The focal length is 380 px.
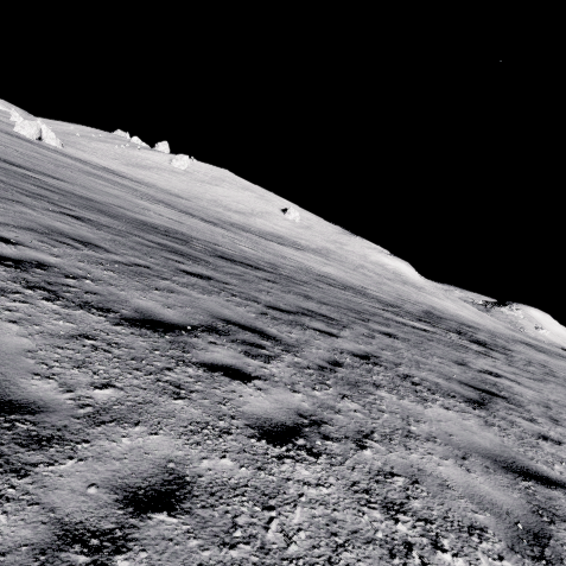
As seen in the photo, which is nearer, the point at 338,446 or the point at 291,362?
the point at 338,446

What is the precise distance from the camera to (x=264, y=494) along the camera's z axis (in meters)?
2.40

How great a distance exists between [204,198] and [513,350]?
48.0m

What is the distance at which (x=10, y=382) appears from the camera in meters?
2.46

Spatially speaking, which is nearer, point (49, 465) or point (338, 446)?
point (49, 465)

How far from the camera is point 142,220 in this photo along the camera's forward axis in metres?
15.6

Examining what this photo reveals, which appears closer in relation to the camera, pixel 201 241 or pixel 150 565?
pixel 150 565

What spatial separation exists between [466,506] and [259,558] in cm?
220

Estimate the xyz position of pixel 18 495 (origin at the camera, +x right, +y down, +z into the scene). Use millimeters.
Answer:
(-1214, 973, 1721)

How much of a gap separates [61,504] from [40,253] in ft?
15.6

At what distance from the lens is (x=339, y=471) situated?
3.00 meters

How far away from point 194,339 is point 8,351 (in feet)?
6.58

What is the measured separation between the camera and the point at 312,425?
141 inches

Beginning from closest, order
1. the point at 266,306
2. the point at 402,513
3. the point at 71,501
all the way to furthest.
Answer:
the point at 71,501
the point at 402,513
the point at 266,306

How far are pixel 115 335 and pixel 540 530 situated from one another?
4256mm

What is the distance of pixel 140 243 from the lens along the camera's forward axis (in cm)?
971

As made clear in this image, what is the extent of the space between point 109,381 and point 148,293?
2869mm

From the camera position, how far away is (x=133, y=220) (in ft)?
46.7

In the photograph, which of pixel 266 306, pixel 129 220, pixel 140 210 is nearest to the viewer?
pixel 266 306

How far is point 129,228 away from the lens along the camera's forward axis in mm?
11701

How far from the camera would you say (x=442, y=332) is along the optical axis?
710 inches

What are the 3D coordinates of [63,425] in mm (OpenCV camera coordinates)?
(-1329, 861, 2274)

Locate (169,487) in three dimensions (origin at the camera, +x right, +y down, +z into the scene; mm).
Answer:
(-644, 1151, 2136)
